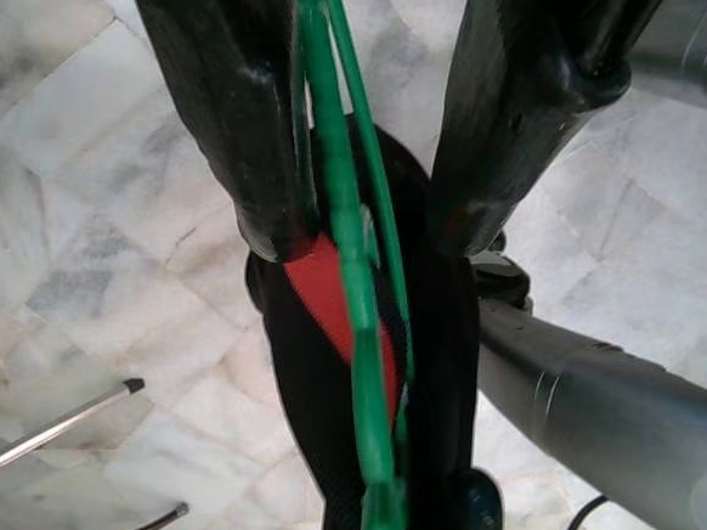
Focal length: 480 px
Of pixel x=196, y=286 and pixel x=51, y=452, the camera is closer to pixel x=196, y=286.
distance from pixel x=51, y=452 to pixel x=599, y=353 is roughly 45 in
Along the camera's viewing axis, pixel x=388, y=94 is 31 in out.
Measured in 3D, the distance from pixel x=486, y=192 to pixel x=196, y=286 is 34 in.
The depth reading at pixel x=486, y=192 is 3 in.
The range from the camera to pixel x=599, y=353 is 13 in.
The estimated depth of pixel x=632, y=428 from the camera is 11 in.
